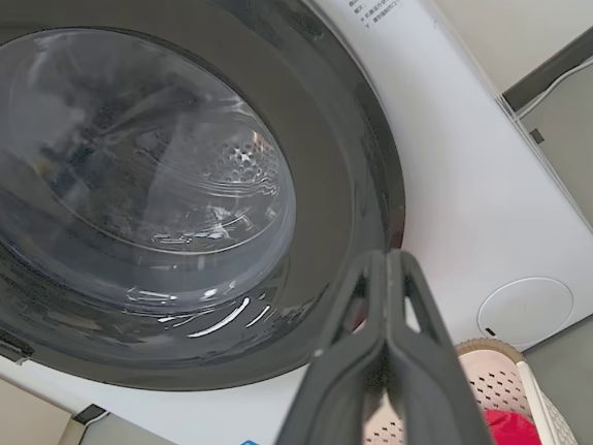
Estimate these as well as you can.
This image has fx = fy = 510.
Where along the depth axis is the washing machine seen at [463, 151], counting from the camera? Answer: The camera is 44.8 cm from the washing machine seen at [463, 151].
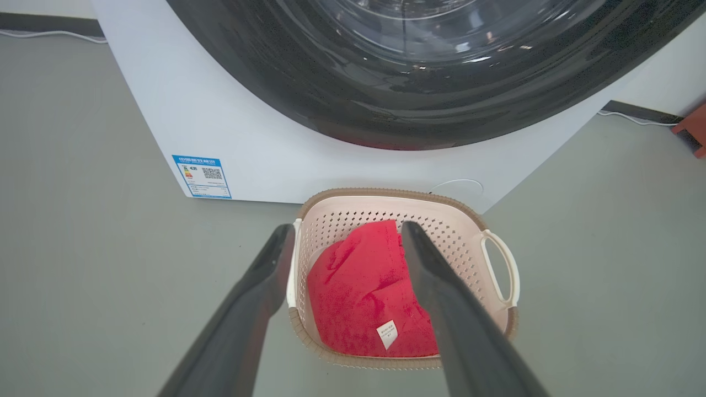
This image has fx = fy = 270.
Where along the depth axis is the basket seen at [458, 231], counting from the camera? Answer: The camera is 43.7 cm from the basket seen at [458, 231].
